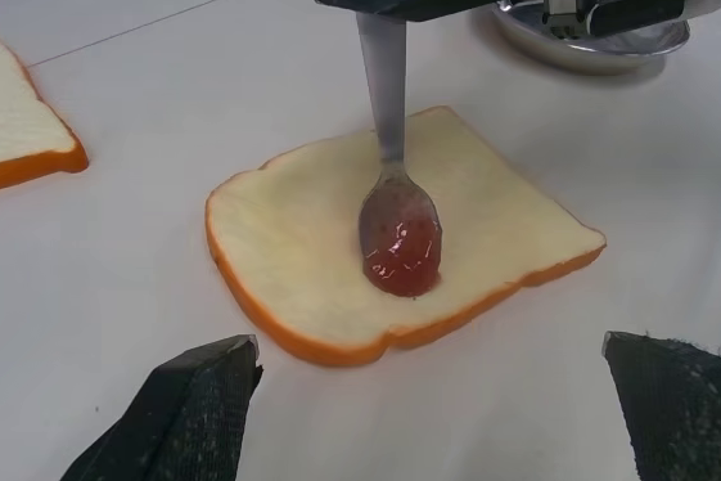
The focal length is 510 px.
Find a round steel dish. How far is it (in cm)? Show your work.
Location: (616, 54)
Edge pixels: (502, 32), (671, 52)
Size in pixels = sqrt((671 - 502)^2 + (52 - 32)^2) = 170 px
Actual size ≈ 10.2 cm
Distance from the camera = focal length * actual size / size in pixels = 510 * 10.2 / 170 = 30.6 cm
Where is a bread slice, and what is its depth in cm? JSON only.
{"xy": [282, 237], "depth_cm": 18.6}
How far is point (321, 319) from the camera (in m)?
0.166
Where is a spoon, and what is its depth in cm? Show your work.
Location: (399, 225)
Edge pixels: (399, 22), (400, 294)
Size in pixels = sqrt((400 - 399)^2 + (294 - 22)^2) = 272 px
Actual size ≈ 8.2 cm
Distance from the camera = focal length * actual size / size in pixels = 510 * 8.2 / 272 = 15.4 cm
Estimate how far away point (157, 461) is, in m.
0.061
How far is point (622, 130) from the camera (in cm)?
27.8
